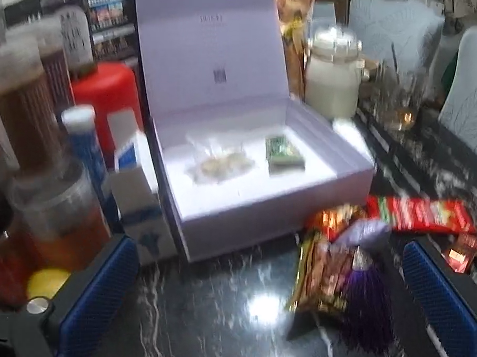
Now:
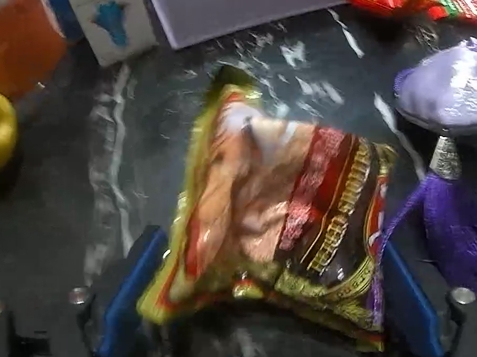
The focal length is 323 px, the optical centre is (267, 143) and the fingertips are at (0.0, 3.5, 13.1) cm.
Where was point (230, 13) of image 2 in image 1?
[227, 240]
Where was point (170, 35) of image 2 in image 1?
[187, 253]
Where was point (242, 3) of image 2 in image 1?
[236, 234]
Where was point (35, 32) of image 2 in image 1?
[99, 242]
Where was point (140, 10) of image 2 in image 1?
[167, 235]
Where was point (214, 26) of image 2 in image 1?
[216, 248]
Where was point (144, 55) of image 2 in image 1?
[170, 261]
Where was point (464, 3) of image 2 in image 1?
[401, 213]
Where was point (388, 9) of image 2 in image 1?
[326, 241]
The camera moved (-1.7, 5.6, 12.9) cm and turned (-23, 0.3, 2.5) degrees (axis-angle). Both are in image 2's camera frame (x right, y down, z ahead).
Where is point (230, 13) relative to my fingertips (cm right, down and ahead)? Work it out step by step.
In image 1: (227, 240)
Lens distortion: too large to triangulate
Depth ≈ 19.6 cm
Right of the camera ≈ -2.3 cm
Down from the camera ≈ -8.4 cm
From the fingertips = (right, down, depth) - fingertips = (-2.3, -8.4, 19.6) - (0.0, 3.5, 13.1) = (-2.3, -11.9, 6.5) cm
Between the fingers? no
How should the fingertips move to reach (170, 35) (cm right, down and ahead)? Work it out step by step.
In image 1: (187, 253)
Lens distortion: too large to triangulate
Depth ≈ 19.1 cm
Right of the camera ≈ -6.1 cm
Down from the camera ≈ -6.9 cm
From the fingertips = (right, down, depth) - fingertips = (-6.1, -6.9, 19.1) - (0.0, 3.5, 13.1) = (-6.1, -10.4, 6.0) cm
Between the fingers? no
